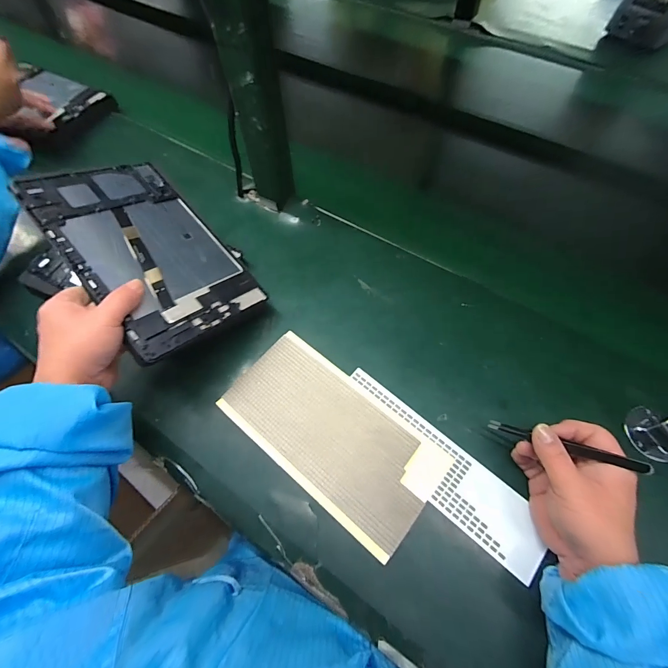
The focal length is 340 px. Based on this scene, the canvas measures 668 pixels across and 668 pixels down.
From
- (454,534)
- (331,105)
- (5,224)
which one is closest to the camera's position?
(454,534)

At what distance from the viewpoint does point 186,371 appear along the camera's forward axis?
405 millimetres

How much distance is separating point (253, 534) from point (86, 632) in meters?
0.150

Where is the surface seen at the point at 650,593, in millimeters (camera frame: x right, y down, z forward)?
(216, 177, 232)

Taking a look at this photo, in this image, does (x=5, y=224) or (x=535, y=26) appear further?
(x=535, y=26)

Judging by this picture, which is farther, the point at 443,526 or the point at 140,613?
the point at 443,526

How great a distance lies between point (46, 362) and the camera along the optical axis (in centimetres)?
28.5

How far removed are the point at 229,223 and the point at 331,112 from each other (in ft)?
1.291

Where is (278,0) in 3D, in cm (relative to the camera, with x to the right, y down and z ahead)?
(-16.1, -96.7, 98.8)

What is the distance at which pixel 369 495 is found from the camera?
33.7 cm

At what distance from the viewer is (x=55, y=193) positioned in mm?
360

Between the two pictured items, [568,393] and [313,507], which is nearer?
[313,507]

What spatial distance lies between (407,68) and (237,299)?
36.70 inches

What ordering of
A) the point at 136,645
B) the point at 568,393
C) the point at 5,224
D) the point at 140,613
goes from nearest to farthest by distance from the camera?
the point at 136,645, the point at 140,613, the point at 568,393, the point at 5,224

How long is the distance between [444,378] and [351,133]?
1.946 ft

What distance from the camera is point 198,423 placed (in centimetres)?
38.0

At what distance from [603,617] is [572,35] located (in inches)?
39.58

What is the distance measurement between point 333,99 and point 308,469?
0.705 meters

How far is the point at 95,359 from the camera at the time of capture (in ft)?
0.978

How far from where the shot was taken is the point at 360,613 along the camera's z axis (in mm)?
299

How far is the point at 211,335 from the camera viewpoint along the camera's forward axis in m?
0.417

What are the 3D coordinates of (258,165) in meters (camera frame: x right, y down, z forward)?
(-0.100, -0.224, 0.451)

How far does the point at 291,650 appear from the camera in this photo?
0.781 ft
